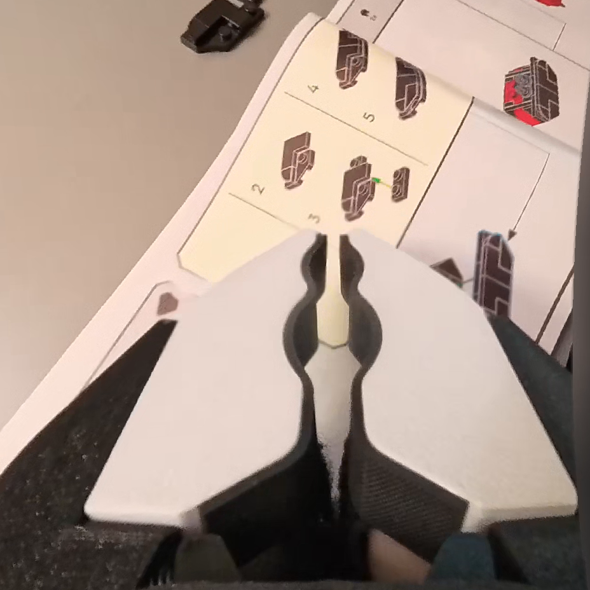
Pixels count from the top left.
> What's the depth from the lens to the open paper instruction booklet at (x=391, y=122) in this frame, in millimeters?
approximately 165 mm
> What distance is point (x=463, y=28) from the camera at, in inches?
approximately 8.0 in
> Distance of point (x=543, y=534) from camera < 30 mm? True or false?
false
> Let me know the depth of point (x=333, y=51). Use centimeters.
approximately 16.9 cm
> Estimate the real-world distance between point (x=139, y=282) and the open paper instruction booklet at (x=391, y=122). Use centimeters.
approximately 9.6 cm
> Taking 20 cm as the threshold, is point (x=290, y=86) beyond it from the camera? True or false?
false
